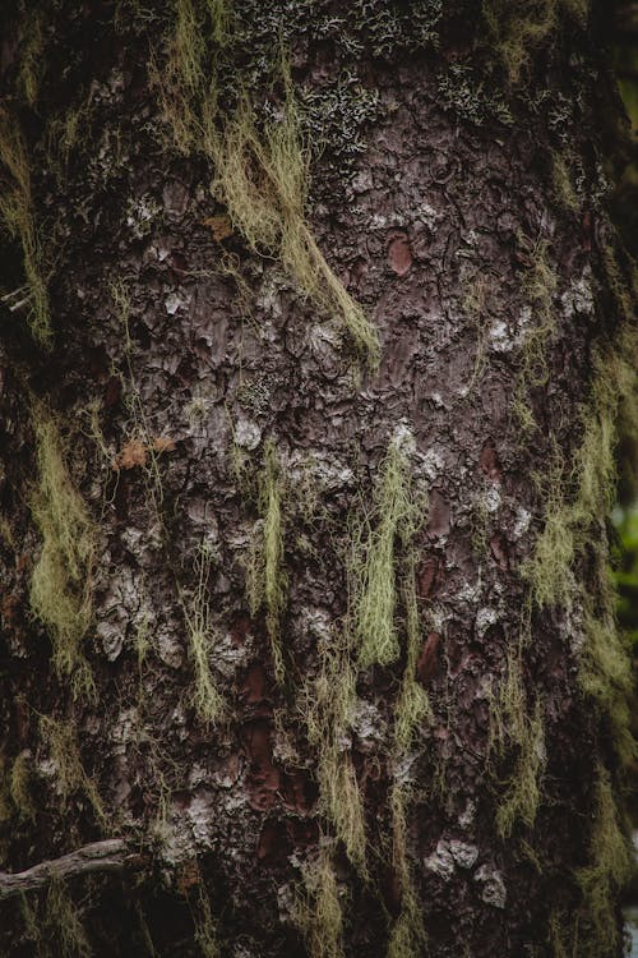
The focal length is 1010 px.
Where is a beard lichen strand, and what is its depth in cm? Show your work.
Location: (63, 556)
Edge pixels: (42, 405), (75, 696)
Apparent size = √((75 − 42)² + (696 − 405)²) = 293 px
True size ≈ 17.7 cm
Distance from the camera = focal length × true size / apparent size = 1010 × 17.7 / 293 = 61.0 cm
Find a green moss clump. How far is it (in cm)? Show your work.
Location: (281, 208)
Edge pixels: (235, 114), (373, 367)
Apparent size = √((373 − 235)² + (367 − 114)²) = 288 px
True size ≈ 16.8 cm
Distance from the camera = focal length × true size / apparent size = 1010 × 16.8 / 288 = 58.9 cm
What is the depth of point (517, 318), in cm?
61.1
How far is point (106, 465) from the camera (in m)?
0.607
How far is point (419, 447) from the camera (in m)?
0.591
